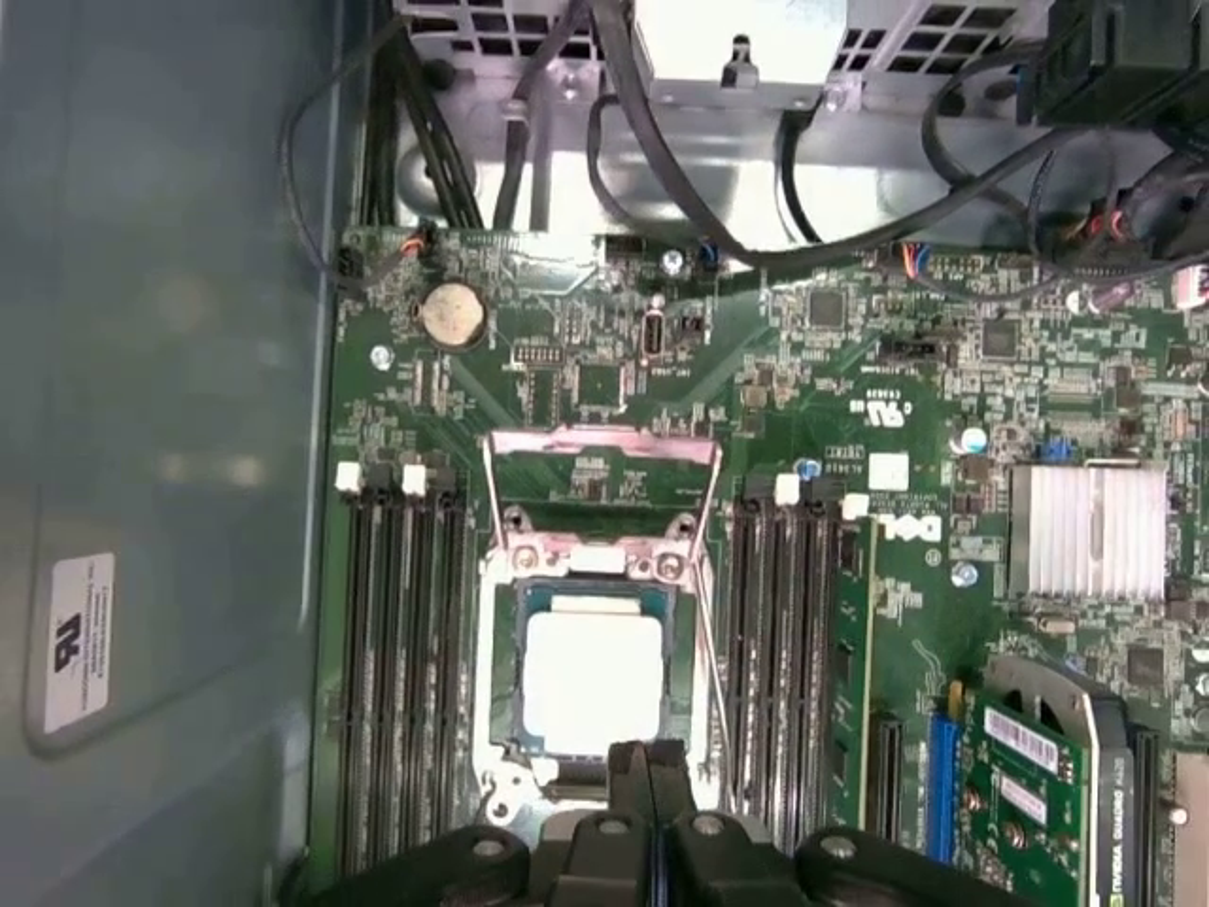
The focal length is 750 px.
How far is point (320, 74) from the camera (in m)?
0.233
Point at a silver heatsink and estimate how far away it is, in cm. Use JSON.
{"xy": [1089, 528], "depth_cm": 23.7}
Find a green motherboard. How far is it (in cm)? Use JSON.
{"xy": [800, 452], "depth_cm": 24.8}
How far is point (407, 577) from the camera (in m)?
0.242
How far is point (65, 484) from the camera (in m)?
0.131
